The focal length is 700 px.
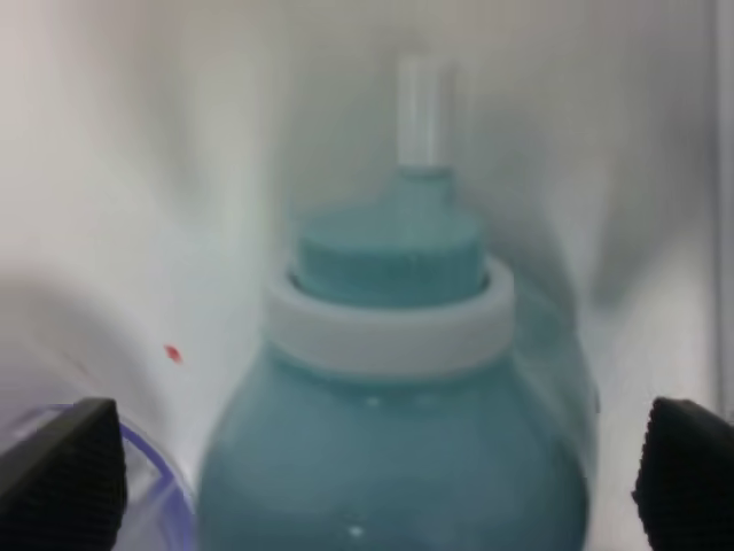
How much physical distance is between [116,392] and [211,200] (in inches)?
2.57

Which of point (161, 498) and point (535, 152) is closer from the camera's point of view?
point (535, 152)

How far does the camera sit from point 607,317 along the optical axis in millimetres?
156

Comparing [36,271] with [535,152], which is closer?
[535,152]

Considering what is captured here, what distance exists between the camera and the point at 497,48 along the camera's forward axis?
0.142 meters

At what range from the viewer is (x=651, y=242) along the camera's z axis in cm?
14.8

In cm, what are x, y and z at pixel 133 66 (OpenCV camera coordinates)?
(-5.4, -4.8, 16.2)

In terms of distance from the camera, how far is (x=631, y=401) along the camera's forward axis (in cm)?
16.1

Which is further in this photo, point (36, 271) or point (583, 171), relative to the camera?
point (36, 271)

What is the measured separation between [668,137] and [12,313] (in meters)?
0.171

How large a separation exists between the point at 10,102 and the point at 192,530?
4.80 inches

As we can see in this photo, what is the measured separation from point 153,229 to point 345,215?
0.166ft

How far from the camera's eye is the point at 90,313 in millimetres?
188

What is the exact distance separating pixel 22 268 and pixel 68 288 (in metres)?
0.014

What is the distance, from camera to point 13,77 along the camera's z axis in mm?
170

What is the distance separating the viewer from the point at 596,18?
0.135 meters

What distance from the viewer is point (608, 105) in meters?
0.140

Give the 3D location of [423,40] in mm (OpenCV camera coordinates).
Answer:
(11, -49, 145)

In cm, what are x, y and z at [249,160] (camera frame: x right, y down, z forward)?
(-2.8, -2.7, 16.3)

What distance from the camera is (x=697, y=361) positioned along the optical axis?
0.507 feet

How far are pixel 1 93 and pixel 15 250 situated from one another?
0.041 m
